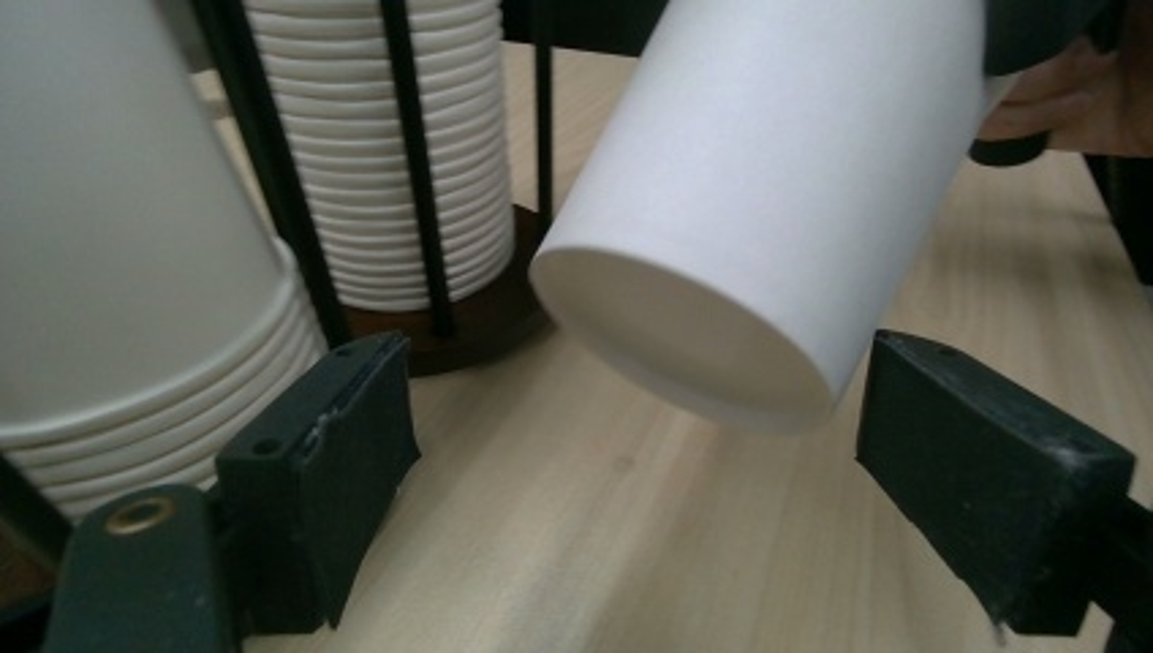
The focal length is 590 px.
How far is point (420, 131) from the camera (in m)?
0.146
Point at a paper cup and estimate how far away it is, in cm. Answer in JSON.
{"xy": [730, 246], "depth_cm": 7.8}
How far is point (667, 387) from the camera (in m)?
0.110
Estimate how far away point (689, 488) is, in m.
0.158
